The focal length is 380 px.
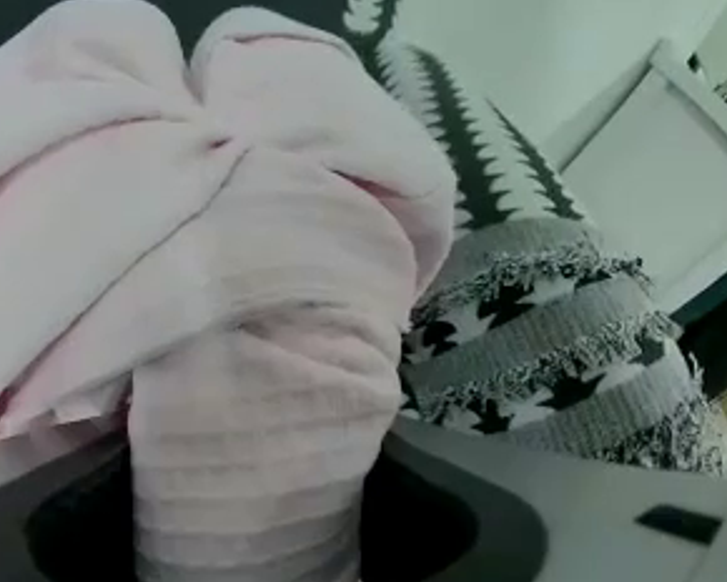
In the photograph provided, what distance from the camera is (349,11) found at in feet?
1.119

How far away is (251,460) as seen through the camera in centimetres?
7.0

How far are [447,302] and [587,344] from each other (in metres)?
0.100

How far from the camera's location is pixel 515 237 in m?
0.272

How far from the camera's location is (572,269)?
10.18 inches

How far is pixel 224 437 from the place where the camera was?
68mm

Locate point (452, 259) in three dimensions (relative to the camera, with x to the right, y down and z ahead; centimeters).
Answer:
(6.6, -2.2, 29.1)

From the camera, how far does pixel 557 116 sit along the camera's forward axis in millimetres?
791

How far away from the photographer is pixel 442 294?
298mm

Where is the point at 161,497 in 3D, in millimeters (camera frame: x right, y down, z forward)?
(-38, 45, 68)

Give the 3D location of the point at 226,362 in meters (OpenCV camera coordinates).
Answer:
(-0.025, 0.014, 0.068)

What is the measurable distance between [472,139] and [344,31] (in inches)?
7.30

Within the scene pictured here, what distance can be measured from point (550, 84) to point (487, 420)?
2.283 feet

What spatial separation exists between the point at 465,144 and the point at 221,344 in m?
0.301

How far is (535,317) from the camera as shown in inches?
10.20

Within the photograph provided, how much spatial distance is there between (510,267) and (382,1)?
318mm

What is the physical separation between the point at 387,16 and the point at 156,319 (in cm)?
44.4

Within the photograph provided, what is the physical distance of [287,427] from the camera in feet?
0.235
